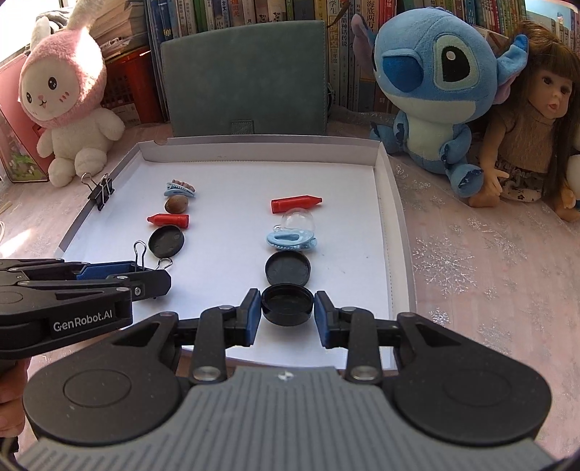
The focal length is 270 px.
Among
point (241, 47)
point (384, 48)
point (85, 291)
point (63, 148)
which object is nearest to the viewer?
point (85, 291)

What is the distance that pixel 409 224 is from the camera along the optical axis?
0.766 ft

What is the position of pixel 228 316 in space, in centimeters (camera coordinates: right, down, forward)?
(-2.2, 3.2, 9.6)

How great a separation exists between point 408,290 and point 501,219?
18.1 centimetres

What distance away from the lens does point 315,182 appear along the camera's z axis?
0.270m

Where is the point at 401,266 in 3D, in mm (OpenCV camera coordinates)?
(80, 25, 177)

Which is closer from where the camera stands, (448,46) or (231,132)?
(448,46)

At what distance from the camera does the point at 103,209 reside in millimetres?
252

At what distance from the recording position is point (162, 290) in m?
0.171

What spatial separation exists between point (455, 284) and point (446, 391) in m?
0.178

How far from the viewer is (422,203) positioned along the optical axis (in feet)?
0.815

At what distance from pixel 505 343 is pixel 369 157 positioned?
0.229m

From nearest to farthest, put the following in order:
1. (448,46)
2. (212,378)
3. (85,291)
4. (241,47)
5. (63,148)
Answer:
(212,378) → (85,291) → (448,46) → (241,47) → (63,148)

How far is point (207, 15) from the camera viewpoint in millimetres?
284

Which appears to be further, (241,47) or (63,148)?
(63,148)

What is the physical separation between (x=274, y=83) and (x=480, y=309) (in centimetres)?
31.3

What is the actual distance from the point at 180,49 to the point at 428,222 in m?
0.353

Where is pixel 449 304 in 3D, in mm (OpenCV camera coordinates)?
(127, 58, 178)

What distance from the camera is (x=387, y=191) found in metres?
0.228

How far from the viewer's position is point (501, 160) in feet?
0.800

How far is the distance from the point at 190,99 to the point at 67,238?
0.747 feet

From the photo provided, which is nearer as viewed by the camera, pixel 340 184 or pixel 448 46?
pixel 448 46

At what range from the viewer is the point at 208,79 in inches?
11.44
